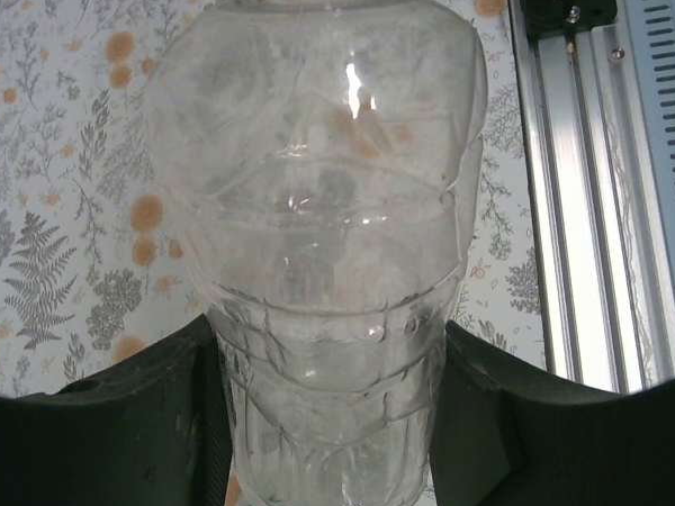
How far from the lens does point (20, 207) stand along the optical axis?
498 millimetres

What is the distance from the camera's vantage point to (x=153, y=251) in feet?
1.46

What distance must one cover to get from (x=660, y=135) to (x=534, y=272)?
0.15 m

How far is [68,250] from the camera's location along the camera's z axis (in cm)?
47.1

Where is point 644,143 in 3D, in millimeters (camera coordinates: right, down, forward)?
(248, -89, 359)

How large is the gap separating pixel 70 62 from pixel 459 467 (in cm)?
62.2

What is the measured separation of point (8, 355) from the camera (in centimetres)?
46.4

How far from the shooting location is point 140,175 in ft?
1.53

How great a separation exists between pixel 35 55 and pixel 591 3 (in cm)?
62.1

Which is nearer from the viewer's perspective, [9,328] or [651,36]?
[651,36]

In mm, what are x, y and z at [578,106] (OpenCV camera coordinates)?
(205, -125, 376)

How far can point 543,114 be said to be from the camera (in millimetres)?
382

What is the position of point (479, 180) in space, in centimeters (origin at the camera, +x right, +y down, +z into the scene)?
(12.2, -6.2, 38.1)

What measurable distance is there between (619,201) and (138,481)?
1.290 feet

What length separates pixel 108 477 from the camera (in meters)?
0.06

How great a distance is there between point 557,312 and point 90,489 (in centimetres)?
35.9

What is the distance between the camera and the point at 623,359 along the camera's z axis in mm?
335

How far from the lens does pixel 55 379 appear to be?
44.5cm

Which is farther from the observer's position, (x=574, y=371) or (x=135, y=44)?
(x=135, y=44)

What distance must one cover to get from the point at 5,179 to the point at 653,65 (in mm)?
679

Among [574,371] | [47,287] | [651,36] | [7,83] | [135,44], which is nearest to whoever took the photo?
[574,371]

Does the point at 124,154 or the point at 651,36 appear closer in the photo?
the point at 651,36

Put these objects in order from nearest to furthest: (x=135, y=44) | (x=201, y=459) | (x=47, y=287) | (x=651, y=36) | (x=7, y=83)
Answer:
(x=201, y=459) < (x=651, y=36) < (x=47, y=287) < (x=135, y=44) < (x=7, y=83)
